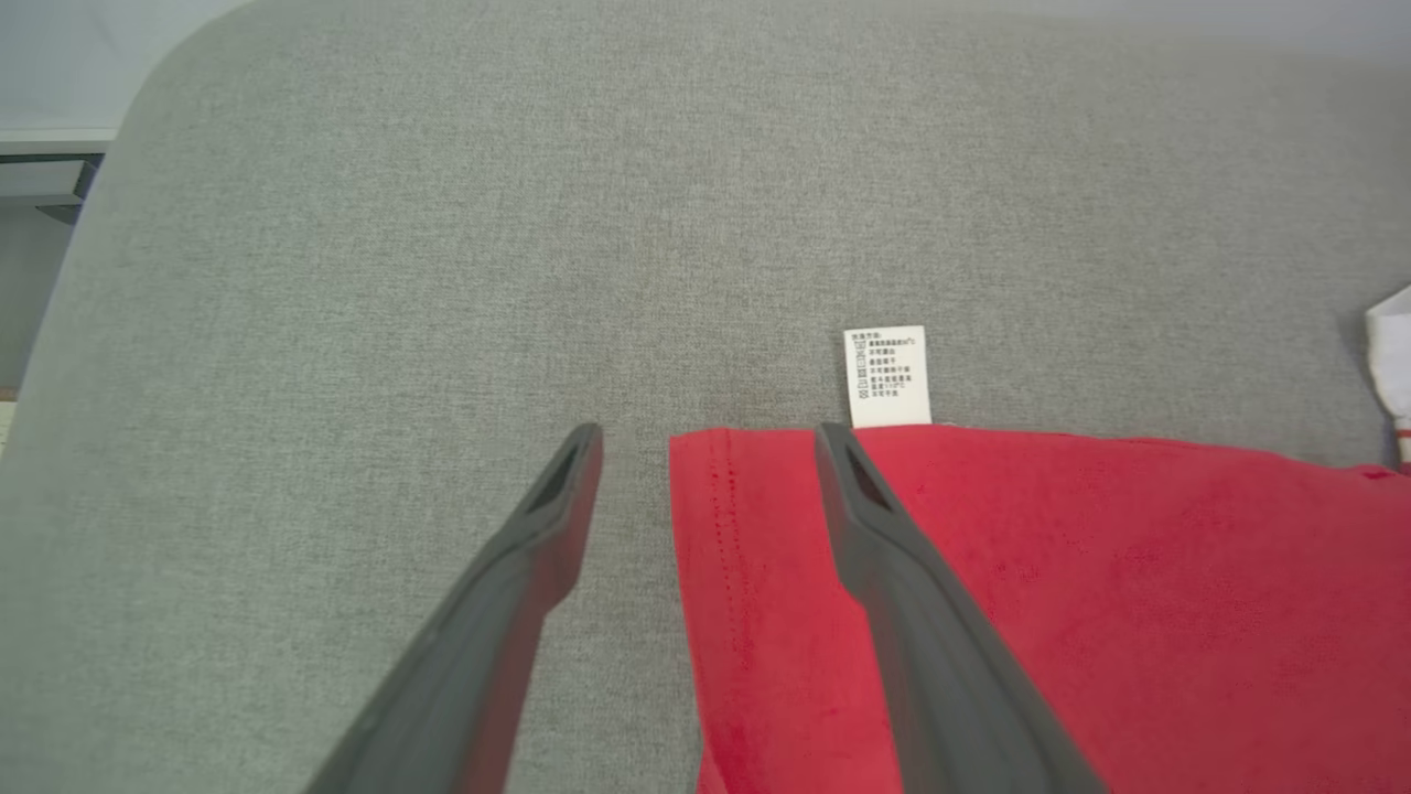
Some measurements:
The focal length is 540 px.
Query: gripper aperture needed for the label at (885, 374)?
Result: 26mm
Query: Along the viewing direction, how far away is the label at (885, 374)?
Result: 171mm
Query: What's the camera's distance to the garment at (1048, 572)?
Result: 150mm
